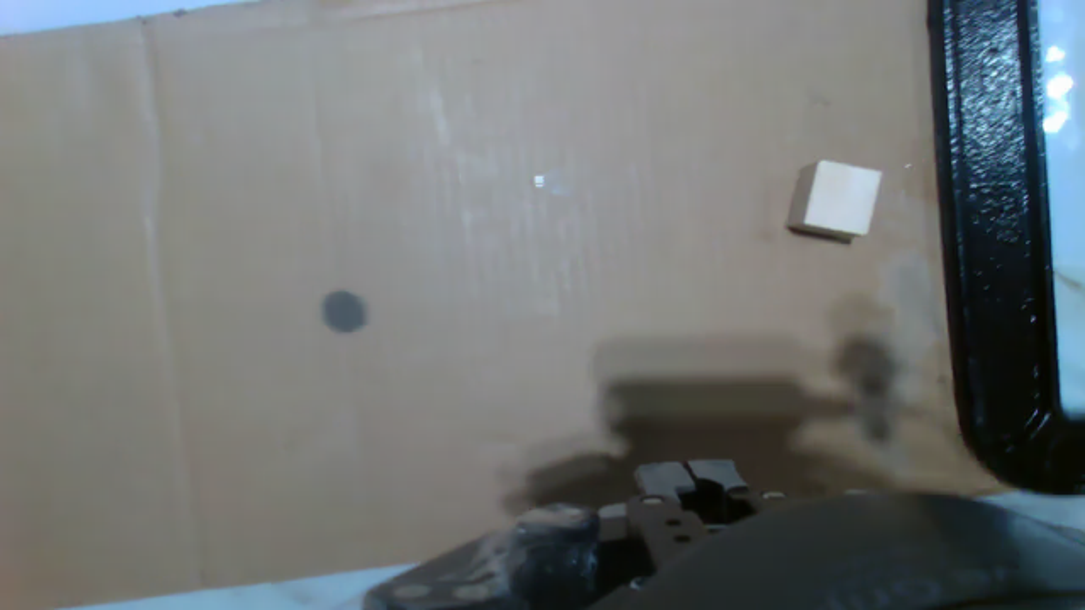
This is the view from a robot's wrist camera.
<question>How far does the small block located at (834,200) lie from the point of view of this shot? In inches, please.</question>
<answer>Its depth is about 13.0 inches.</answer>
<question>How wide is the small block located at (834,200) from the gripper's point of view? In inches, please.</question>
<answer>Around 1.3 inches across.</answer>
